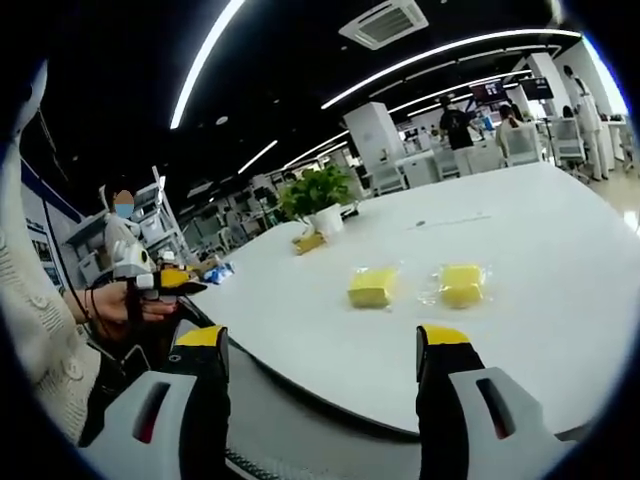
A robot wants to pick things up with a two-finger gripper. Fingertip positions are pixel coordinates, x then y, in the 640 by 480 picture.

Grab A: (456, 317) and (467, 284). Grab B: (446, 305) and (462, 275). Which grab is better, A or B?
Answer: B

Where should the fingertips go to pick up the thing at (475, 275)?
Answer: [[440, 288], [485, 290]]

